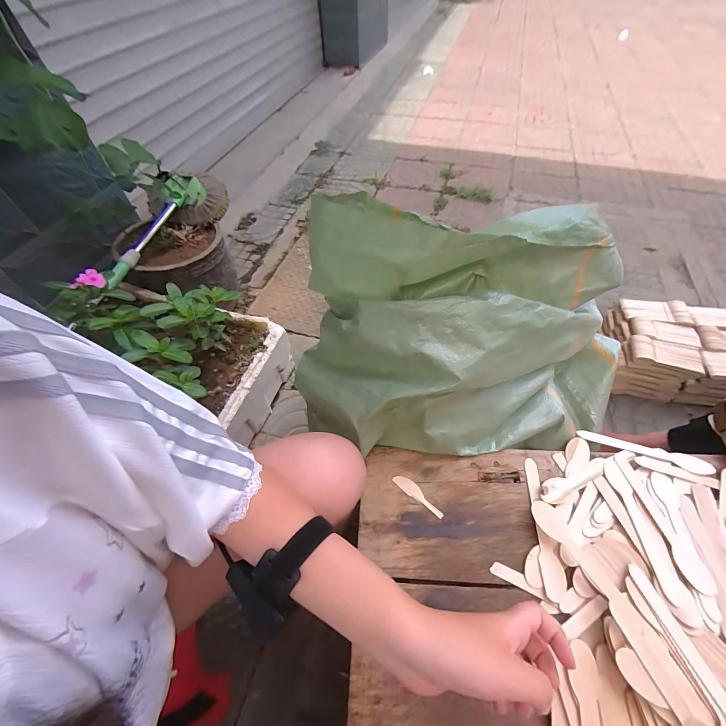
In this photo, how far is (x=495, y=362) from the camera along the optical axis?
37.4cm

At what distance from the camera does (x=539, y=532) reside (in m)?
0.392

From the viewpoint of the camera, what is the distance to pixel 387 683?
32.0 centimetres

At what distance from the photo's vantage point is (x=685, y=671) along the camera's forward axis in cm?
29.6

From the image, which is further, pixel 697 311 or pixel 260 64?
pixel 260 64

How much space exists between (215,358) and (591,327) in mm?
817

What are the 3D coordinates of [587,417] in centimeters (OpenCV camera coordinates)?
(32.5, 7.9, 47.7)

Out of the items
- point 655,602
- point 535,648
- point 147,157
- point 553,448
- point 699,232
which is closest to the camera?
point 535,648

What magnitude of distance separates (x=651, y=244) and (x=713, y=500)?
1.432m

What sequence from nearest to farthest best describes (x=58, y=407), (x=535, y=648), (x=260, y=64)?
1. (x=58, y=407)
2. (x=535, y=648)
3. (x=260, y=64)

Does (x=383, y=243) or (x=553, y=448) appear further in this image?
(x=553, y=448)

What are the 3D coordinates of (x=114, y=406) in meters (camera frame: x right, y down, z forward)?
(-0.147, 0.026, 0.195)

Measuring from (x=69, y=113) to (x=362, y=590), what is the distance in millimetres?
991

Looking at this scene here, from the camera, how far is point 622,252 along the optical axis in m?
1.325

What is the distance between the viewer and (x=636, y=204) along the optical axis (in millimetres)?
1543

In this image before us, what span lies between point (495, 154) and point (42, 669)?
2251 mm

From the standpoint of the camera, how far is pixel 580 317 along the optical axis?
42.4 cm

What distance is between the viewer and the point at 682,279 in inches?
49.63

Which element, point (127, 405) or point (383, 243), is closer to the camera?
point (127, 405)

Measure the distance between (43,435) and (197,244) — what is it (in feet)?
3.236

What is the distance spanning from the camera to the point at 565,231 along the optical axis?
358mm

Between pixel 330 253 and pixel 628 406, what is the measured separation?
99.1 cm

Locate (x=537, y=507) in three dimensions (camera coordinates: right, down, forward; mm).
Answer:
(208, 173, 393)
